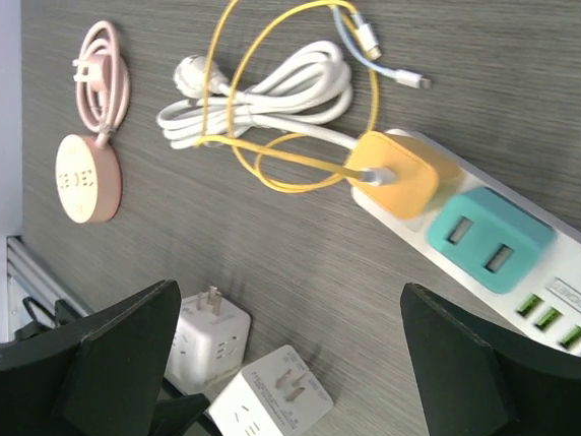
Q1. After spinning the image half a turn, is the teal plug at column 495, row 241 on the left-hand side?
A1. yes

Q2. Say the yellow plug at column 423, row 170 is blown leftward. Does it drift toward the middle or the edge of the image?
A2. the middle

